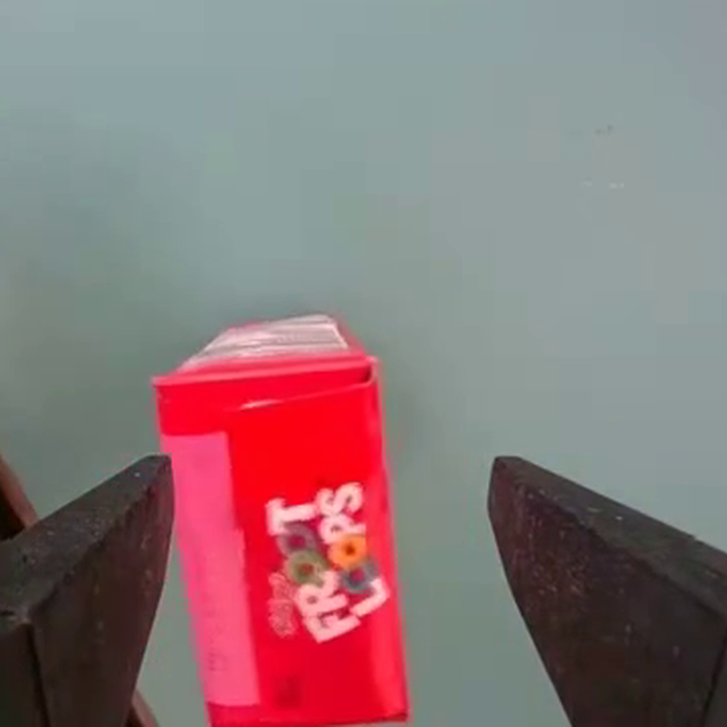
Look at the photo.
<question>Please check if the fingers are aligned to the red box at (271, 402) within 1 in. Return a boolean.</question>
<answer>true</answer>
